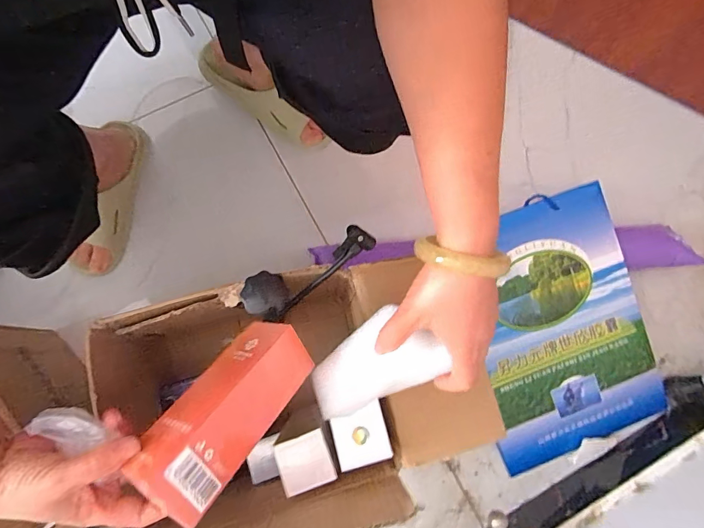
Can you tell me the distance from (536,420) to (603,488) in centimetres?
10.8

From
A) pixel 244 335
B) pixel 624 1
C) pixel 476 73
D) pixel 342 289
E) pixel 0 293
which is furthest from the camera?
pixel 624 1

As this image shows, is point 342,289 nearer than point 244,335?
No

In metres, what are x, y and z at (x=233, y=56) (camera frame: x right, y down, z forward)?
(-0.127, -0.221, 0.427)

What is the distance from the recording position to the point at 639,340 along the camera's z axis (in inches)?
22.49

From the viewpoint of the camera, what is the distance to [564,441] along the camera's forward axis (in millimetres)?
564

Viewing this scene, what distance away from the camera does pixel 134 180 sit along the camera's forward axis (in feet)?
2.062

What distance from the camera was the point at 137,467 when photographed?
0.283m

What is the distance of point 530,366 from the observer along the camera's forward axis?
561 millimetres

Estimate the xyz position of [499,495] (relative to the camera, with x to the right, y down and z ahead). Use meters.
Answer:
(0.200, 0.315, 0.552)

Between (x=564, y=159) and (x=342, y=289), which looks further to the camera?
(x=564, y=159)

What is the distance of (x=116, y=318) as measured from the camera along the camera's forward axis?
0.430 meters

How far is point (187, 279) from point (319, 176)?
10.43 inches

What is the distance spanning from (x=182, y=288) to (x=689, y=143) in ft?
2.837

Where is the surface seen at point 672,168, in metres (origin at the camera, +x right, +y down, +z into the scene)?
(0.529, -0.158, 0.675)

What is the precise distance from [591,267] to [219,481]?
0.534 metres

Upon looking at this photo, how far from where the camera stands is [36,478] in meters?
0.268

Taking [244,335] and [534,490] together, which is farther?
[534,490]

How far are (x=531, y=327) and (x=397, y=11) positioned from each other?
0.439 metres

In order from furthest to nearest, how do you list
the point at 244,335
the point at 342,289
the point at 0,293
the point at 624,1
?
the point at 624,1, the point at 0,293, the point at 342,289, the point at 244,335

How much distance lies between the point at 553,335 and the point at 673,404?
198 millimetres

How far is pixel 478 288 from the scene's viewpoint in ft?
0.964

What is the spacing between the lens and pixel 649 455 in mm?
528
